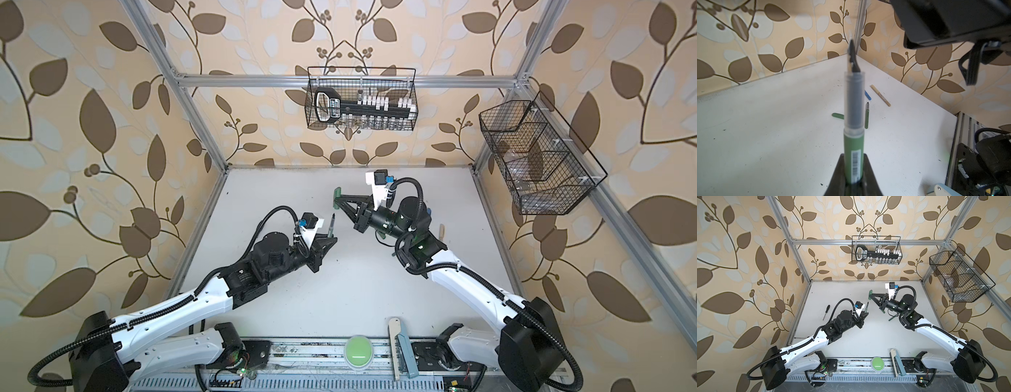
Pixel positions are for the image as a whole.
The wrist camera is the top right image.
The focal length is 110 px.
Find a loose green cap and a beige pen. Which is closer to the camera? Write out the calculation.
Loose green cap: at (838, 115), depth: about 39.6 cm
Beige pen: at (880, 95), depth: about 51.2 cm
Compare the depths: 39.6 < 51.2
Answer: loose green cap
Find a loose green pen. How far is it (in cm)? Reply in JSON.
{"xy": [867, 117], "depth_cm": 41.3}
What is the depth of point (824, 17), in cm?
55.5
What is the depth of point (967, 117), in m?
0.528
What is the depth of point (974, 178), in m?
0.313
